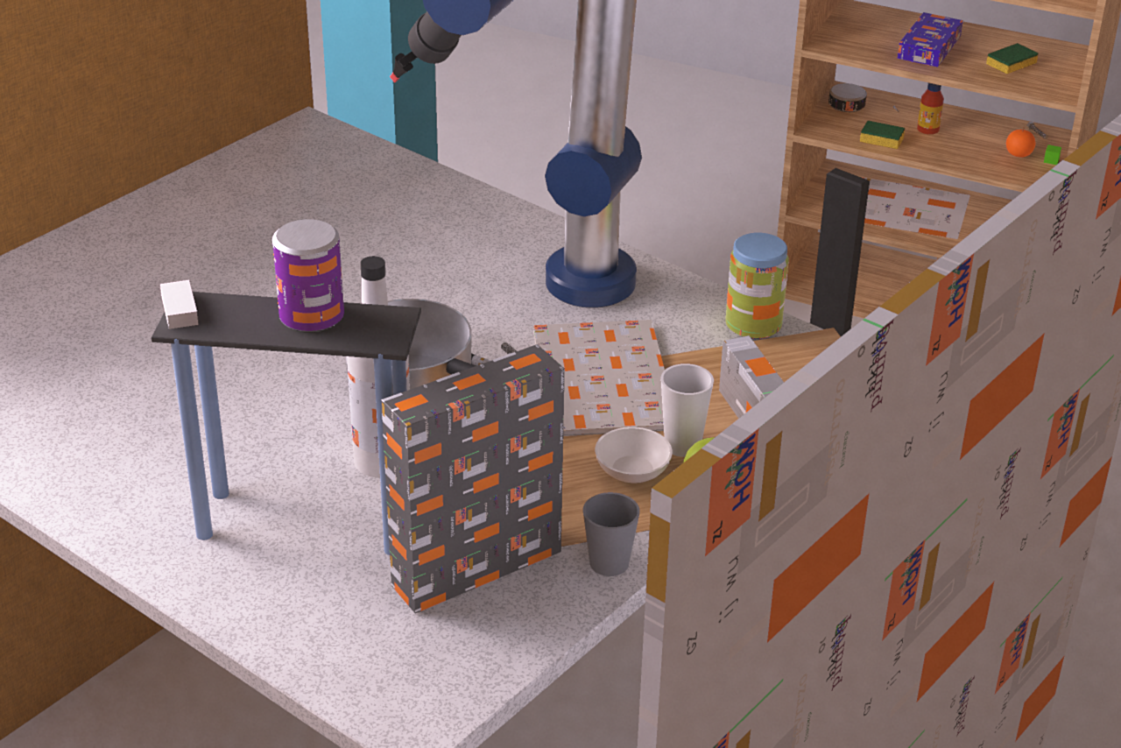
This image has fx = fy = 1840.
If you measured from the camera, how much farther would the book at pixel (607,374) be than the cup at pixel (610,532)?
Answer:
by 0.37 metres
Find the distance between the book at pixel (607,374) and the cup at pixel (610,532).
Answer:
~0.42 metres
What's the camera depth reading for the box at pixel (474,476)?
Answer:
Close to 2.08 metres.
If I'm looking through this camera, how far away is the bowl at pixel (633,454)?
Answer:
2.39 metres, roughly.
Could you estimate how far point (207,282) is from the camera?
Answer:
The depth is 2.72 metres.
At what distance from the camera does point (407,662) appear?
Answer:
Roughly 2.08 metres.
